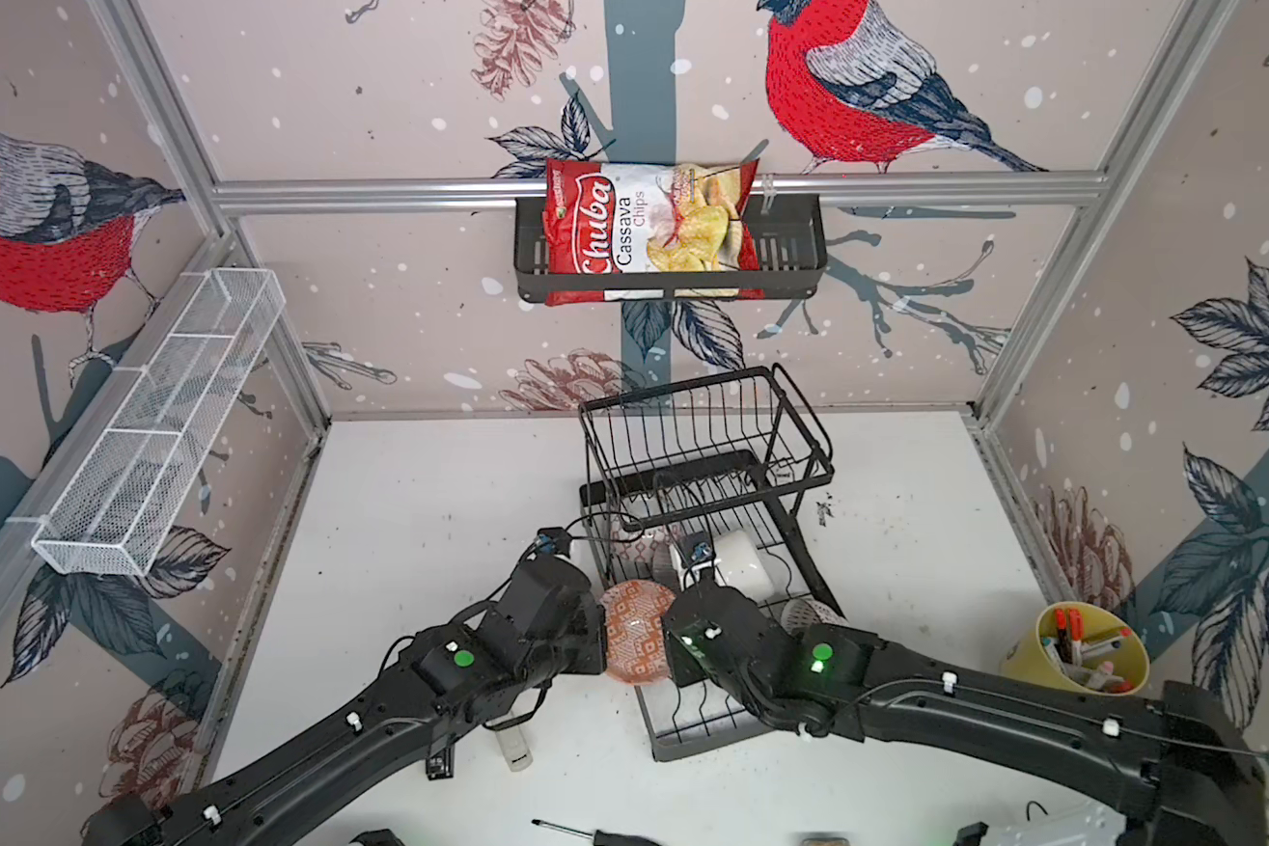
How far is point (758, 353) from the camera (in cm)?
119.6
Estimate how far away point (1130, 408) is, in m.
0.923
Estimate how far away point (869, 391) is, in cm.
126.0
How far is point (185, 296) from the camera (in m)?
0.874
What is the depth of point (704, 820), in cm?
81.6
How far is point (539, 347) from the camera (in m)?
1.180
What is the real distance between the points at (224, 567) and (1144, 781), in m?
1.059
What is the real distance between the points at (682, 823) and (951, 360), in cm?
86.9
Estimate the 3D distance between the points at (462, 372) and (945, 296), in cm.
80.0
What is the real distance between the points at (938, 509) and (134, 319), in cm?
113.6
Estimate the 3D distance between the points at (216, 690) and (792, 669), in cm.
81.4
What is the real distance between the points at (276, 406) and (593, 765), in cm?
76.9
